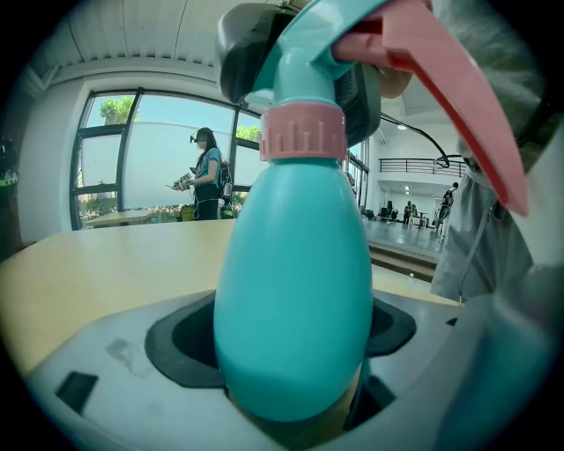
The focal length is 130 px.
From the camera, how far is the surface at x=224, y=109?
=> Roughly 70.2 inches.
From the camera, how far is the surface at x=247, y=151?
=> Roughly 88.4 inches.
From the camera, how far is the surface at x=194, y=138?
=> Roughly 64.4 inches.
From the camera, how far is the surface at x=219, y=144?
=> Roughly 75.7 inches.
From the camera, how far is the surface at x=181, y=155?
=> Roughly 63.3 inches.
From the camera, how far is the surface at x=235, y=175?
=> Roughly 87.6 inches.
